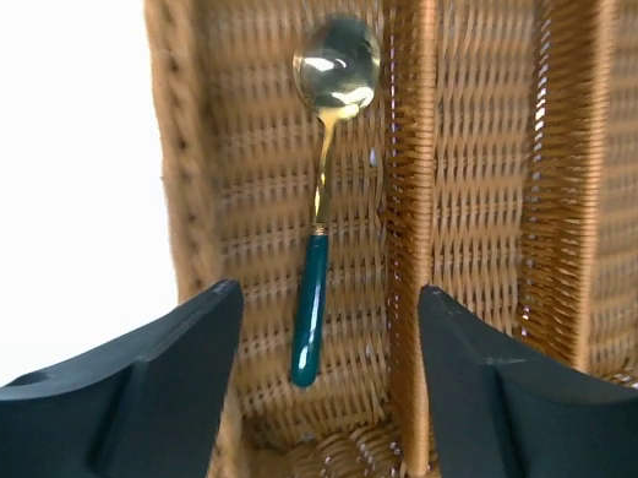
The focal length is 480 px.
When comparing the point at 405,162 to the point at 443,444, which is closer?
the point at 443,444

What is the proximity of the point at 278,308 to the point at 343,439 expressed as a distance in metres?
0.087

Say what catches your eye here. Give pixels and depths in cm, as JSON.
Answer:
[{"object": "brown wicker tray", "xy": [413, 186], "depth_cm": 20.9}, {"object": "dark green handle", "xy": [310, 309], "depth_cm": 24.6}]

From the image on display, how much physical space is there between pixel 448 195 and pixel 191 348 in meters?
0.190

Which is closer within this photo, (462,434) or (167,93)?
(462,434)

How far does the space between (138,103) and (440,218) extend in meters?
0.162

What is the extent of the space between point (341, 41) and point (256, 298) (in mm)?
131

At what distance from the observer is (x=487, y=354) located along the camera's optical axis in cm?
8.7

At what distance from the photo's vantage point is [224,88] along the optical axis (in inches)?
8.76

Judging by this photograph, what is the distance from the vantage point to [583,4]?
0.699 feet

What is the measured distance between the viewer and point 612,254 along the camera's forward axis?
292 mm

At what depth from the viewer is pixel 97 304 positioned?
0.241 meters

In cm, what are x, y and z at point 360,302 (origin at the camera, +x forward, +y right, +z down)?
(26.3, 2.3, 3.4)

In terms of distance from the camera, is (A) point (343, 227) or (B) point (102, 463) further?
(A) point (343, 227)

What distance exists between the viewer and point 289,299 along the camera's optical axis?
25.4cm

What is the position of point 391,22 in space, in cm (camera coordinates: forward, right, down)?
(22.1, 3.4, -10.0)

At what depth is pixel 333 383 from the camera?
272mm

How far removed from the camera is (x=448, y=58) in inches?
9.53
